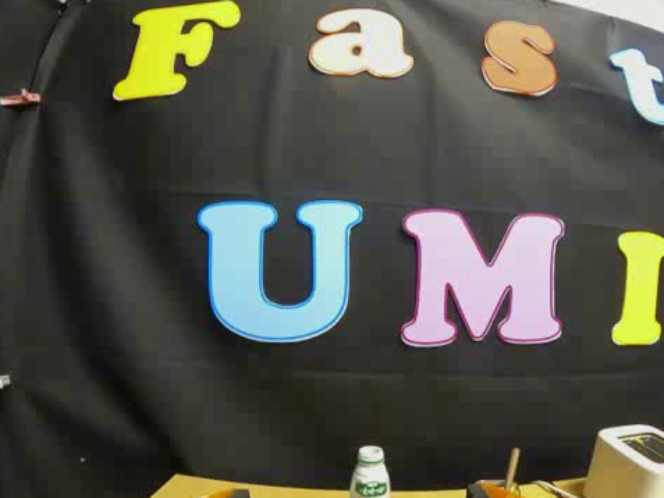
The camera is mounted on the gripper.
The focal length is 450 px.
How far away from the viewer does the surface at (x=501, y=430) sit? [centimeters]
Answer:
~83.5 cm.
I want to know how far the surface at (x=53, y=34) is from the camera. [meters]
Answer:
~0.947 m.
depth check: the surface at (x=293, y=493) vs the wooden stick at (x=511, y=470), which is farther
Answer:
The surface at (x=293, y=493).
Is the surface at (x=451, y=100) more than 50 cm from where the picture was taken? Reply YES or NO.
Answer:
YES.
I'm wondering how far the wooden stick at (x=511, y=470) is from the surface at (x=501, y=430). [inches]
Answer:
~9.1 in.
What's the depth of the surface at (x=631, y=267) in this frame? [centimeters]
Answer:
~87.7 cm.
